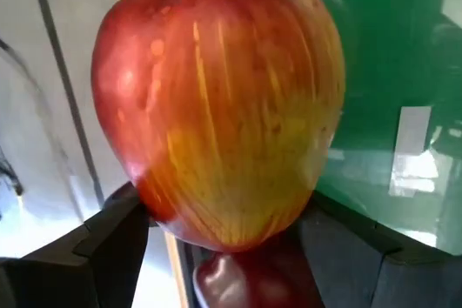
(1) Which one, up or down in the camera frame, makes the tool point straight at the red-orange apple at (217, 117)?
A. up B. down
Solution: A
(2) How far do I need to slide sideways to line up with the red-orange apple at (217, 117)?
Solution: left by 0.6 cm
